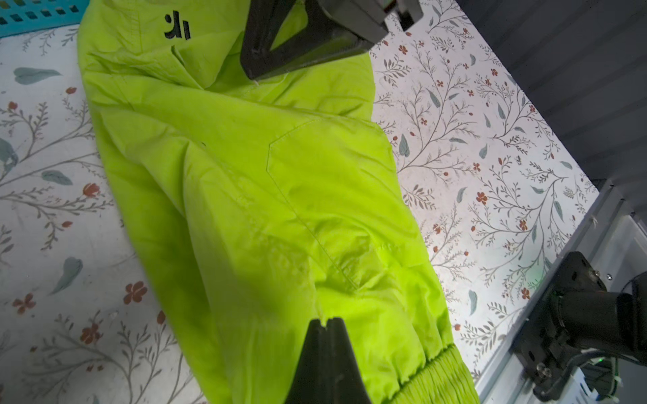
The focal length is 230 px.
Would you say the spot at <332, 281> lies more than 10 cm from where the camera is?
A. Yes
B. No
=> A.
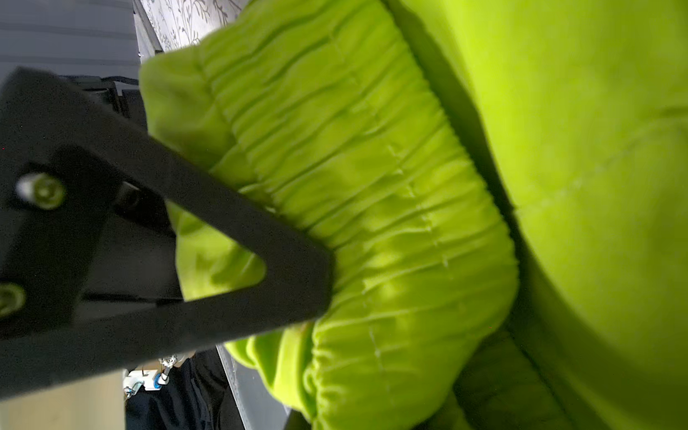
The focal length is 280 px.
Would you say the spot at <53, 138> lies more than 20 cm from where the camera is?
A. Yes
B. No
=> B.
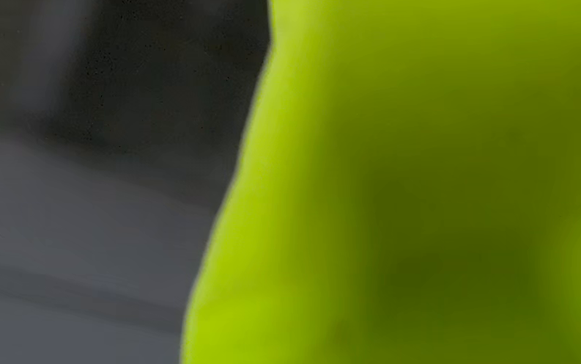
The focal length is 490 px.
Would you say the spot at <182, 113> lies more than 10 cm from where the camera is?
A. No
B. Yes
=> B.
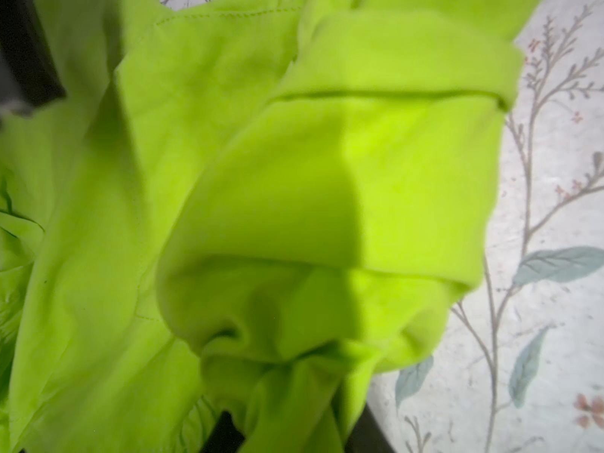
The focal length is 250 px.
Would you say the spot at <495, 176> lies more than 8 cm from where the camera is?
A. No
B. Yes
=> B.
